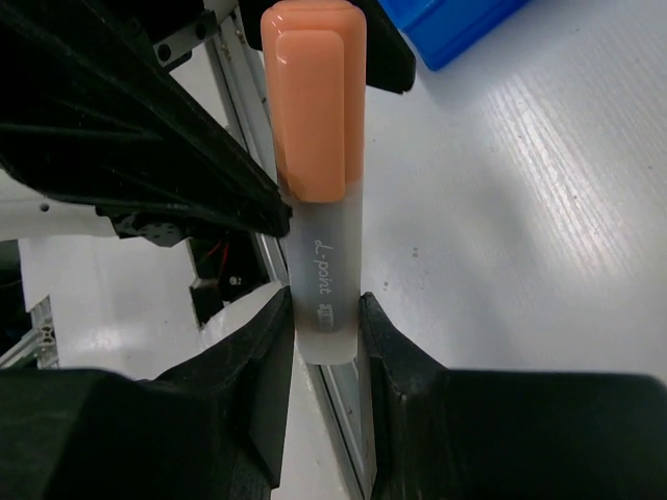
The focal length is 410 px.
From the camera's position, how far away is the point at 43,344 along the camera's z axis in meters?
0.699

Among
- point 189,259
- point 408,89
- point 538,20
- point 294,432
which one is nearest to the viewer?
point 408,89

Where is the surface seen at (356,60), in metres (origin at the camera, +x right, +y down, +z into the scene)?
(0.003, -0.042, 0.091)

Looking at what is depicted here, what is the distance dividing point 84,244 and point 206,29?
2.093 feet

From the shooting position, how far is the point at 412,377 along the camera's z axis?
7.4cm

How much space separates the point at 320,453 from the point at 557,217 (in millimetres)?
302

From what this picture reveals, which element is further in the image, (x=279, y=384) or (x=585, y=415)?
(x=279, y=384)

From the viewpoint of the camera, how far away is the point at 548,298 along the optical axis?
0.305m

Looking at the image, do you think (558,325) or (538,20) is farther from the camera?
(538,20)

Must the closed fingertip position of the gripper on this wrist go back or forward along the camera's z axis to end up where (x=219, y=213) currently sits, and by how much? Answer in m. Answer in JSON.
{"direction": "back", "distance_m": 0.040}

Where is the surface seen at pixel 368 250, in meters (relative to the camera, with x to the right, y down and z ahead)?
(0.024, 0.003, 0.392)

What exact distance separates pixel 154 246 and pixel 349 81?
548 millimetres

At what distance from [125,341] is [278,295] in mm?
553

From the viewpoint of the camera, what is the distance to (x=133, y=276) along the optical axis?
1.941ft

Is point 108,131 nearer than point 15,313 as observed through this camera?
Yes

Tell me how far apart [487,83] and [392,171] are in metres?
0.109

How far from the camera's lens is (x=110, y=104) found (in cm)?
9.5

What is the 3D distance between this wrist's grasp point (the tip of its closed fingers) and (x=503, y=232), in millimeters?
225

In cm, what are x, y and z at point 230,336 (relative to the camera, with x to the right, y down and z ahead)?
(-2.7, 2.2, 9.9)

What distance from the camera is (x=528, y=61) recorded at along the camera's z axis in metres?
0.327

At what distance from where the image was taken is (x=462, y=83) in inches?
13.98

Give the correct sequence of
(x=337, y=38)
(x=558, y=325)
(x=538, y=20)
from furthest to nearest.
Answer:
1. (x=538, y=20)
2. (x=558, y=325)
3. (x=337, y=38)

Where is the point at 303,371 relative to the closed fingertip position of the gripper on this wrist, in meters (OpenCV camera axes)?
(-0.033, 0.106, 0.263)

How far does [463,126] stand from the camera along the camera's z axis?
35.1cm

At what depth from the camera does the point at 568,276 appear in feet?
0.983

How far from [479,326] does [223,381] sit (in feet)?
0.969

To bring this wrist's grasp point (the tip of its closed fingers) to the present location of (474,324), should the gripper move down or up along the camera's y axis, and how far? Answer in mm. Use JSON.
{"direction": "down", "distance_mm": 44}
